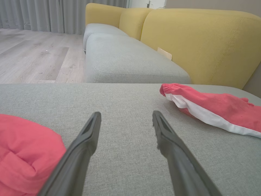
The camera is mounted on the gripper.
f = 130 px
the crumpled garment near (1, 147) ↔ the spread garment near (218, 108) distance (centimeters): 36
farthest of the crumpled garment near (1, 147) and the surface at (44, 45): surface at (44, 45)
the spread garment near (218, 108) observed depth (centimeters): 27
distance camera to the surface at (43, 23) (centimeters): 294
dist the surface at (44, 45) to the surface at (43, 23) (centimeters): 147
